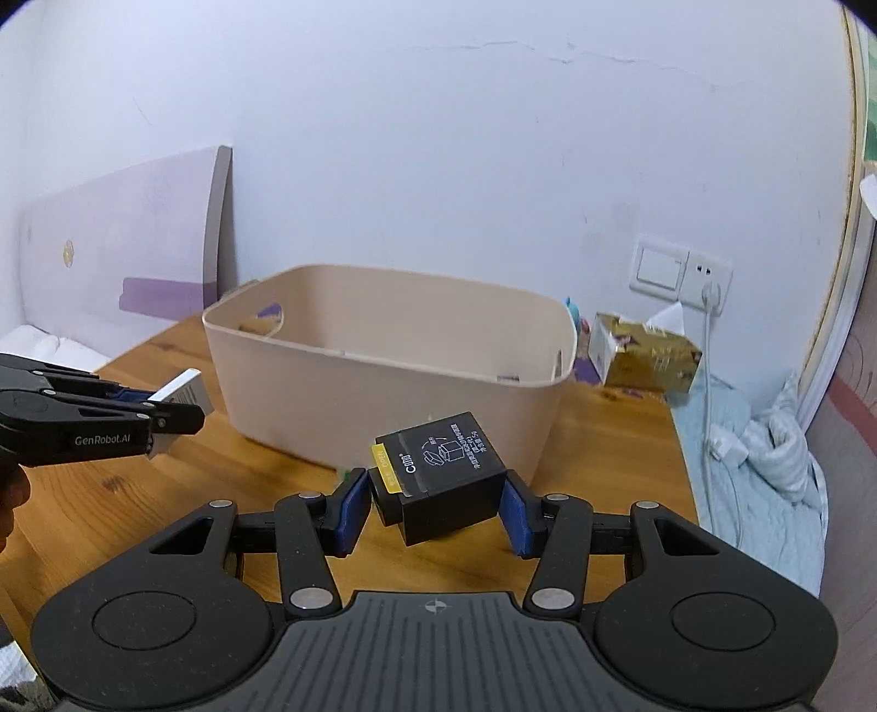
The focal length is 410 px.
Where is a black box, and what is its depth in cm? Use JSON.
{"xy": [439, 473], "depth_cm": 12.5}
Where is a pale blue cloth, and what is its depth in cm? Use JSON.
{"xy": [766, 512], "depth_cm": 38.1}
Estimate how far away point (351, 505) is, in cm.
10.9
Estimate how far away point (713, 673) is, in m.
0.034
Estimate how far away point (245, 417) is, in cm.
31.8
